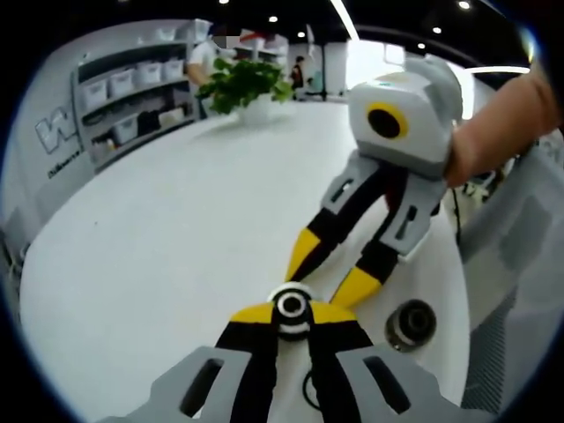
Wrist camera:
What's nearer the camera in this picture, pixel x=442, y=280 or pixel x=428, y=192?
Pixel x=428, y=192
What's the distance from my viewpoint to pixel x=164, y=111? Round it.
Roughly 183 centimeters
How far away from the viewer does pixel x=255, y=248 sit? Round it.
Roughly 19 centimeters
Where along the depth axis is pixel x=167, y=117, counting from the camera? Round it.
Roughly 169 centimeters
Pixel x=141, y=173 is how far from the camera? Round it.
Roughly 40 centimeters
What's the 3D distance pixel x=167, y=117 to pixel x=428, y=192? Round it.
Roughly 250 centimeters
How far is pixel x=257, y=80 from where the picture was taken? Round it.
Roughly 53 centimeters
